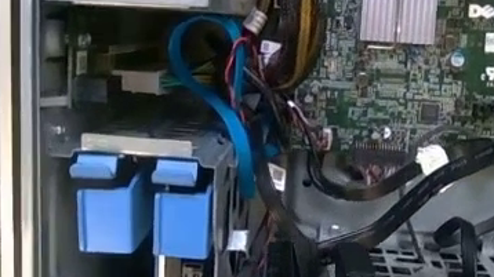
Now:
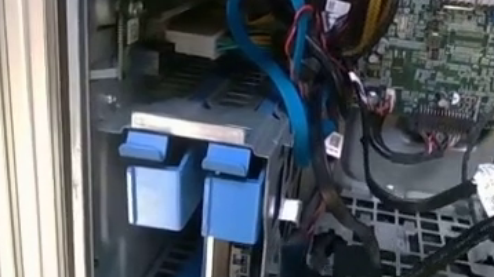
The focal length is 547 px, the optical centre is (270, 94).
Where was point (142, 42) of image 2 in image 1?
[90, 75]
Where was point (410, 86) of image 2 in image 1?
[345, 124]
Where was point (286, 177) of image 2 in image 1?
[233, 205]
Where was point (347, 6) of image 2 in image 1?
[279, 45]
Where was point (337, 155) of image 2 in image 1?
[281, 188]
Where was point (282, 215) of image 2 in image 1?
[231, 245]
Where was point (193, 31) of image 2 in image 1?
[139, 69]
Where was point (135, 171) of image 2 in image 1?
[85, 194]
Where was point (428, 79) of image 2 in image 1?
[360, 116]
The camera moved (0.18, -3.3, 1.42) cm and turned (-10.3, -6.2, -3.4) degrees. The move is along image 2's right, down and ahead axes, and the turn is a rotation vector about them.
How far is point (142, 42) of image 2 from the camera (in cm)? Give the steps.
Match in image 1: (90, 75)
Lens distortion: small
Without the rotation = (90, 75) rotated by (10.3, 6.2, 3.4) degrees = (155, -32)
Shift in y = -32 - 42 = -74 px
Pixels from centre = -32 - 94 = -126 px
Depth = (focal length * move down - pixels from centre * move ahead) / shift = (547 * (-3.3) - (-126) * 1.42) / (-74) = (-1805.1 - (-178.92)) / (-74) = -1626.18 / (-74) = 22.0 cm
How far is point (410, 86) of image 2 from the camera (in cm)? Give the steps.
Match in image 1: (345, 124)
Lens distortion: small
Without the rotation = (345, 124) rotated by (10.3, 6.2, 3.4) degrees = (408, 31)
Shift in y = 31 - 86 = -55 px
Pixels from centre = 31 - 94 = -63 px
Depth = (focal length * move down - pixels from centre * move ahead) / shift = (547 * (-3.3) - (-63) * 1.42) / (-55) = (-1805.1 - (-89.46)) / (-55) = -1715.64 / (-55) = 31.2 cm
